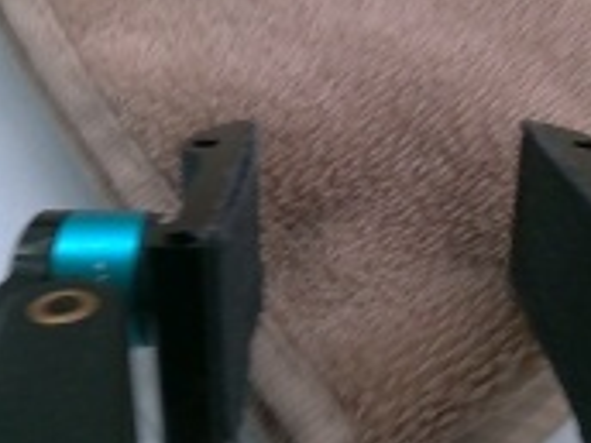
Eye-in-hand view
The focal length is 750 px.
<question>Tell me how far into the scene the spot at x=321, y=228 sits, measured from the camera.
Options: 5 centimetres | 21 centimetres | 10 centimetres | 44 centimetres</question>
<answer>10 centimetres</answer>
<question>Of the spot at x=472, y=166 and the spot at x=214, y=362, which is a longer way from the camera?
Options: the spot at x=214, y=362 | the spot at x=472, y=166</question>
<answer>the spot at x=472, y=166</answer>
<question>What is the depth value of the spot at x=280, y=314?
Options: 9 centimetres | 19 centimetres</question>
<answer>9 centimetres</answer>
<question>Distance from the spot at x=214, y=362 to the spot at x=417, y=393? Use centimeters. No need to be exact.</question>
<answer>4 centimetres.</answer>
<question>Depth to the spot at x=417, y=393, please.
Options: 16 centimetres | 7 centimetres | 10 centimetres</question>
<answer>10 centimetres</answer>
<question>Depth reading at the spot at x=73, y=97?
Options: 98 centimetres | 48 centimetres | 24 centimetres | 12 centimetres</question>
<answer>12 centimetres</answer>
